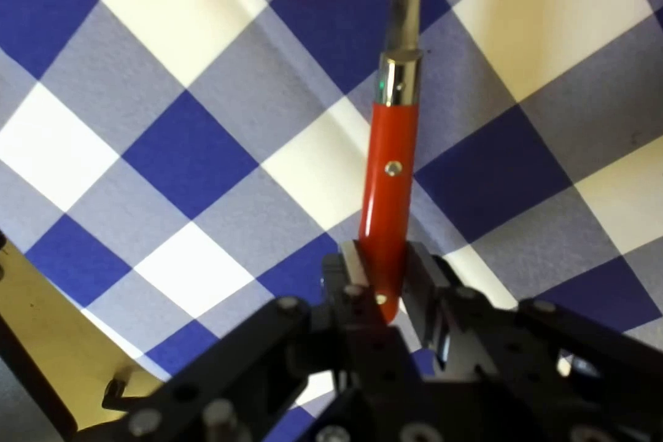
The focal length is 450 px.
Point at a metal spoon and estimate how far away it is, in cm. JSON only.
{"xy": [393, 147], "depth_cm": 14.3}
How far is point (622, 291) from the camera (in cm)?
19.6
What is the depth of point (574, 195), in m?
0.176
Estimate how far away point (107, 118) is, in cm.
18.3
